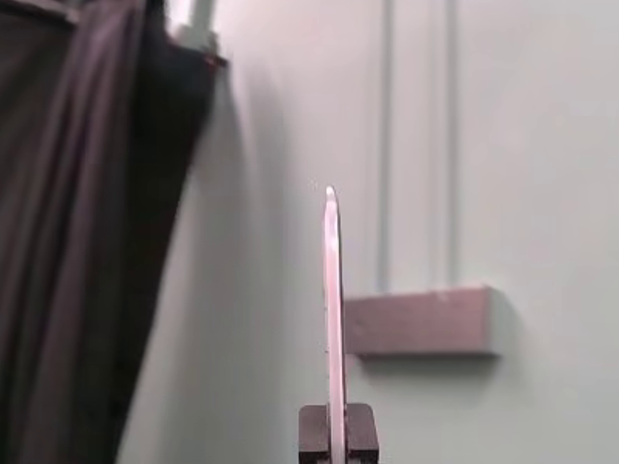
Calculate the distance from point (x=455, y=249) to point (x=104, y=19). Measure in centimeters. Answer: 83.7
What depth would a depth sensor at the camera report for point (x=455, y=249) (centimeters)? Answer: 88.2
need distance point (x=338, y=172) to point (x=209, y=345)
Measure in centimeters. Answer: 46.8
